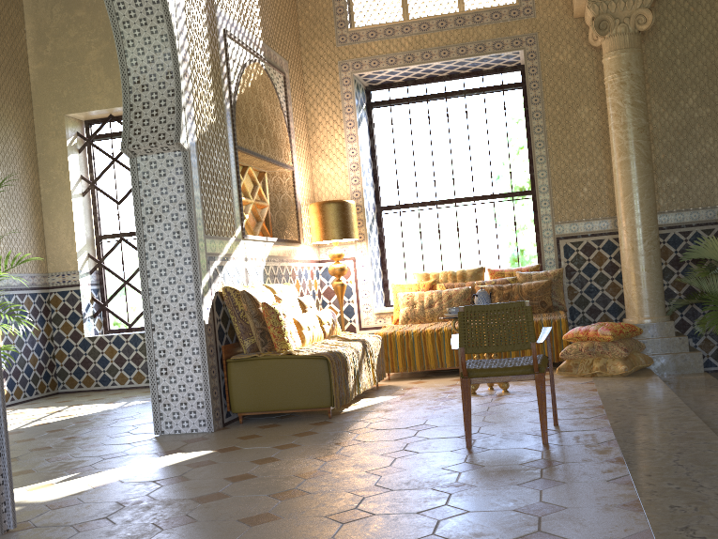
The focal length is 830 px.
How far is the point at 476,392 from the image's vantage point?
1015 centimetres

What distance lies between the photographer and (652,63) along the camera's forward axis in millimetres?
12819

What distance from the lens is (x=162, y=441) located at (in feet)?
29.0

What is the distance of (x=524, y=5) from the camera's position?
1326 cm

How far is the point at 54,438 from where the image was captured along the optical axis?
9749 millimetres

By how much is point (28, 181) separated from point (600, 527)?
12.9 meters

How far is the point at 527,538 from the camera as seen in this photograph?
14.7ft

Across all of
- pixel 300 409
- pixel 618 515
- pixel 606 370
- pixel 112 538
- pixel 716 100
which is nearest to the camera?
pixel 618 515

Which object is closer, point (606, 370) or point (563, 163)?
point (606, 370)

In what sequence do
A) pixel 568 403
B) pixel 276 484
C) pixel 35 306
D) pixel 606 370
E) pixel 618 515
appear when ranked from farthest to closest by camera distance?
1. pixel 35 306
2. pixel 606 370
3. pixel 568 403
4. pixel 276 484
5. pixel 618 515

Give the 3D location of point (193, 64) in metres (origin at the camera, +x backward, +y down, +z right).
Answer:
(-9.61, -2.34, -1.88)

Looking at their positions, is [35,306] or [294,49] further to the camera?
[35,306]

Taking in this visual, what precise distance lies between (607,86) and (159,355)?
7.56 metres

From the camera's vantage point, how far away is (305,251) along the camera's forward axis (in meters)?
13.3

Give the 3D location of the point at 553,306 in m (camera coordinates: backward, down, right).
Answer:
(-12.60, 0.57, 2.97)

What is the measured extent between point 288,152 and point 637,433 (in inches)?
296

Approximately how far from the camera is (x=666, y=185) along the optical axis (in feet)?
41.9

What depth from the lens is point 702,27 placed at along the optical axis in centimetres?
1266

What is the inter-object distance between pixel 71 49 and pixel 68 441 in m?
8.32

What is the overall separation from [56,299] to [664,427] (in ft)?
37.5

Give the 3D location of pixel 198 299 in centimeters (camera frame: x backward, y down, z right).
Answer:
(-913, 32, -175)

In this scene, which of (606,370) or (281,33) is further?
(281,33)

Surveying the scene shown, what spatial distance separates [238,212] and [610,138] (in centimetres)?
568
